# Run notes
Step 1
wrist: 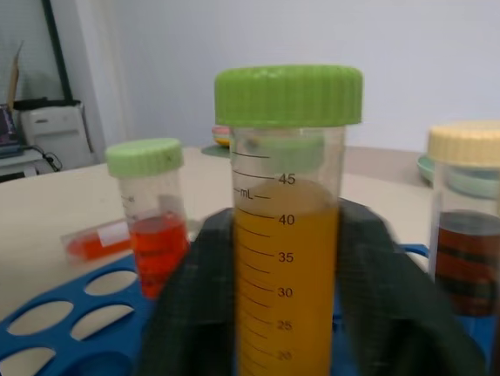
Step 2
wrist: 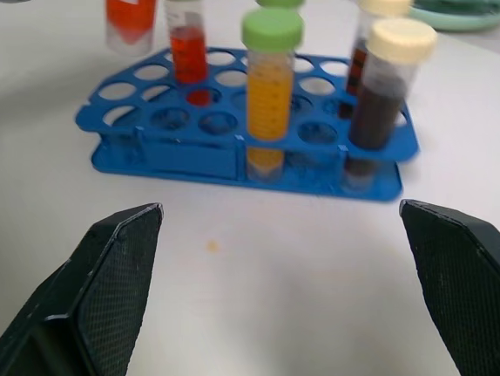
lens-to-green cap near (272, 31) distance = 186 mm
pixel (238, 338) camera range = 183 mm
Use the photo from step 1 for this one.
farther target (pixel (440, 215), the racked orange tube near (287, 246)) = pixel (440, 215)
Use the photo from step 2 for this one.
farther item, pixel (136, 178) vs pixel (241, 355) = pixel (136, 178)
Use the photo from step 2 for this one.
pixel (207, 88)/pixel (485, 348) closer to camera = pixel (485, 348)
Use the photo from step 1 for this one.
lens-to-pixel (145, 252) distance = 168 mm
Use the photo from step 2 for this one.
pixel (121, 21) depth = 202 mm
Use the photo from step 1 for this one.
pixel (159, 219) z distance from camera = 165 mm
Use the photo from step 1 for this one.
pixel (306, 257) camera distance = 79 mm
